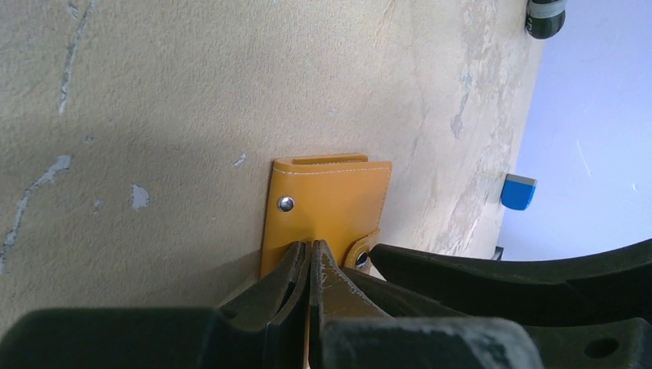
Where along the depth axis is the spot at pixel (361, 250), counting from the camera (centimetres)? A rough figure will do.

Approx. 19 centimetres

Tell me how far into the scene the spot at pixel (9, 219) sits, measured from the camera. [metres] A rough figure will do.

Approx. 0.08 metres

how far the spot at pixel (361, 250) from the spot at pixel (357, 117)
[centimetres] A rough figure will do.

Approx. 7 centimetres

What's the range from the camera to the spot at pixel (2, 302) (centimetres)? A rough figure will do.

Approx. 8 centimetres

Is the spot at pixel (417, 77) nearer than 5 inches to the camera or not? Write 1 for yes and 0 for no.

0

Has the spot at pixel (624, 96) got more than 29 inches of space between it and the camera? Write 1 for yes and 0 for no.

0

